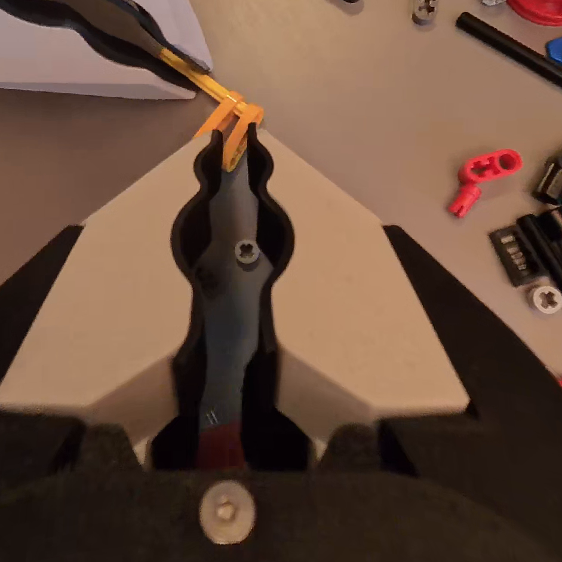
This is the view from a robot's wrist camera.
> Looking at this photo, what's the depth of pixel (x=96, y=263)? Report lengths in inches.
3.3
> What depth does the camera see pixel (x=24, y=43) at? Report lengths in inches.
4.1
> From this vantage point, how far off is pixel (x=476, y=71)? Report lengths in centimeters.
14.7
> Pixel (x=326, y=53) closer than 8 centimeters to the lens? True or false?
false
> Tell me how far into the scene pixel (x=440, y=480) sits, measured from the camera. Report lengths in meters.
0.064
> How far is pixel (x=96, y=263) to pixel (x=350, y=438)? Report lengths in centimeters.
4.9
